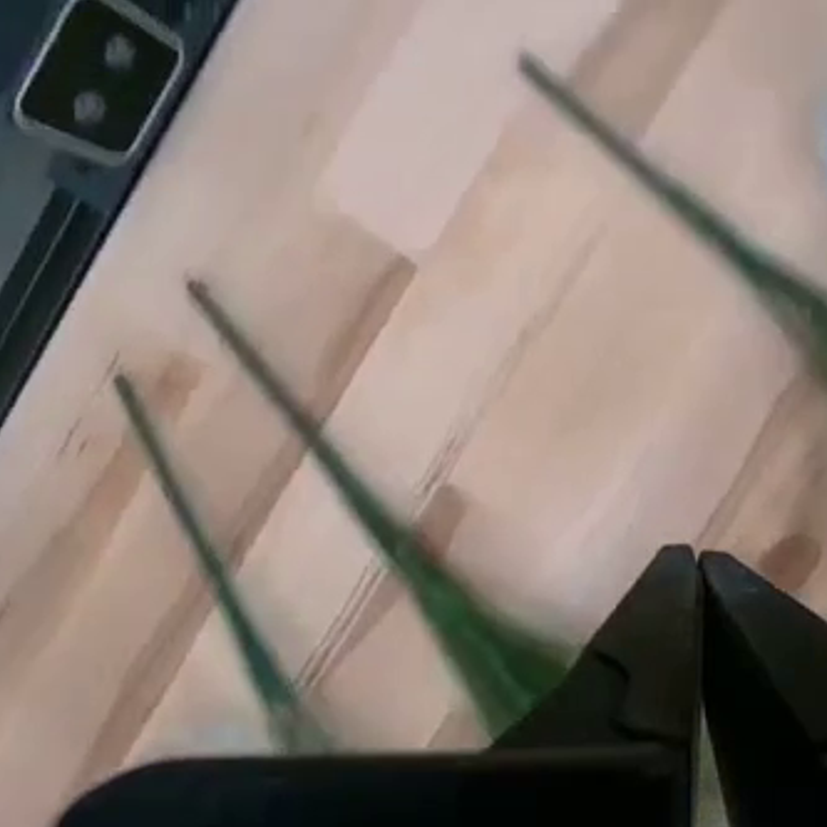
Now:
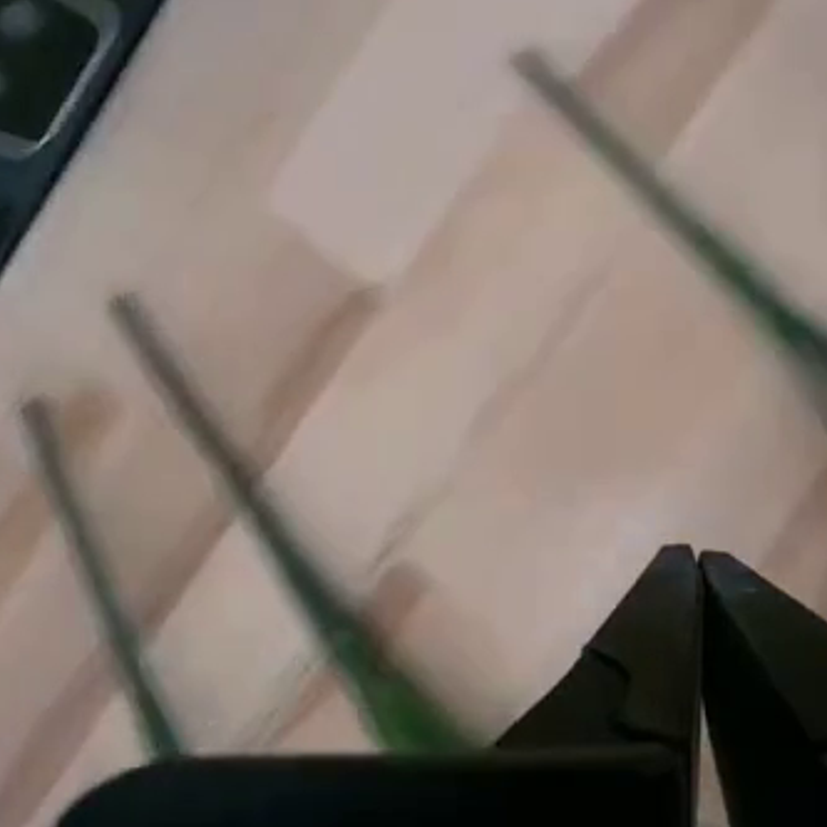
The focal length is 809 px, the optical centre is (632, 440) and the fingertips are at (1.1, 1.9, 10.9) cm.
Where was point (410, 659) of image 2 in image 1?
[460, 564]
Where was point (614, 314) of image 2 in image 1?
[611, 268]
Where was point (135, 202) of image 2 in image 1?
[203, 200]
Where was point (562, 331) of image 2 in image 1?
[568, 285]
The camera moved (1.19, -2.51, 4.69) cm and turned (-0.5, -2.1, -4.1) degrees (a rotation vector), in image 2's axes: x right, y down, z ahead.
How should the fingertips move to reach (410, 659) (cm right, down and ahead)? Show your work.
Match in image 1: (460, 564)
Lens distortion: small
With the camera's turn undone = (460, 564) rotated by (0.5, 2.1, 4.1) degrees = (483, 544)
Shift in y = 544 − 659 = -115 px
Pixels from centre = 544 − 440 = 104 px
Depth = (focal length × move down − pixels from centre × move ahead) / shift = (809 × (-2.51) − 104 × 4.69) / (-115) = (-2030.59 − 487.76) / (-115) = -2518.35 / (-115) = 21.9 cm
Right of the camera = (x − centre x) × depth / focal length = (410 − 632) × 21.9 / 809 = -6.0 cm
Down from the camera = (y − centre y) × depth / focal length = (659 − 440) × 21.9 / 809 = 5.9 cm
From the fingertips = (right, down, depth) − fingertips = (-6.0, 5.9, 21.9) − (1.1, 1.9, 10.9) = (-7.1, 4.0, 11.0) cm
Between the fingers? no
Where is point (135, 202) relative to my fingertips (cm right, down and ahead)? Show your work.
Match in image 1: (203, 200)
Lens distortion: small
With the camera's turn undone = (203, 200) rotated by (0.5, 2.1, 4.1) degrees = (257, 168)
Shift in x = 257 − 135 = 122 px
Pixels from centre = 257 − 632 = -375 px
Depth = (focal length × move right − pixels from centre × move ahead) / shift = (809 × 1.19 − (-375) × 4.69) / 122 = (962.71 − (-1758.75)) / 122 = 2721.46 / 122 = 22.3 cm
Right of the camera ≈ -13.9 cm
Down from the camera ≈ -6.6 cm
From the fingertips = (right, down, depth) − fingertips = (-13.9, -6.6, 22.3) − (1.1, 1.9, 10.9) = (-15.0, -8.5, 11.4) cm
Between the fingers? no
